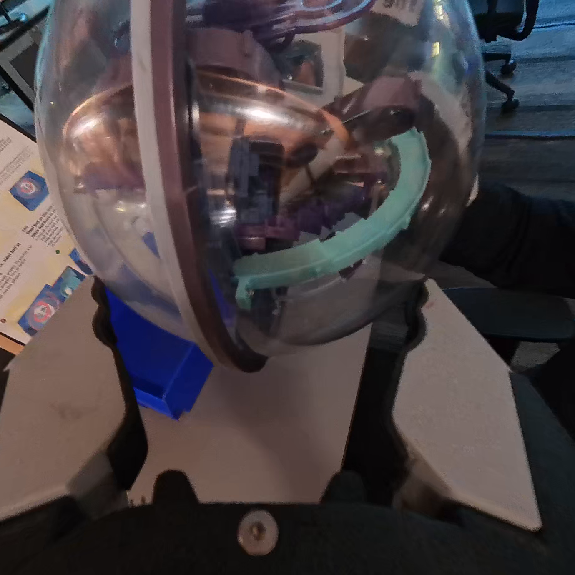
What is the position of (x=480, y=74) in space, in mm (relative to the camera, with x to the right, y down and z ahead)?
(57, -64, 108)

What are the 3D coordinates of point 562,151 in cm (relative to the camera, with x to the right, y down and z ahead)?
(127.3, -63.4, 170.5)

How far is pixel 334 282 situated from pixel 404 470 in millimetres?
49

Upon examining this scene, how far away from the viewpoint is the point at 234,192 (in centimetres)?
7.9

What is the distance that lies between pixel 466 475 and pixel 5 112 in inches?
176.93

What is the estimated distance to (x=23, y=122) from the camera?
2959 millimetres

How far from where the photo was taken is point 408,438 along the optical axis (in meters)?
0.068

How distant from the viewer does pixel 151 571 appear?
0.142ft

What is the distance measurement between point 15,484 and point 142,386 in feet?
1.742

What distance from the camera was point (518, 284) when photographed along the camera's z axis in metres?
0.456

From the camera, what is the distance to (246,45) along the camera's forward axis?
0.079 m

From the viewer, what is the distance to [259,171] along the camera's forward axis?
81 mm

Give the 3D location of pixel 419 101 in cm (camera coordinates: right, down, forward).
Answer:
(3.5, -5.0, 9.5)

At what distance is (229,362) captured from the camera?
0.321ft

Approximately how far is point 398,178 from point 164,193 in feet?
0.202

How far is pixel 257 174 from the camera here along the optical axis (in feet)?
0.265
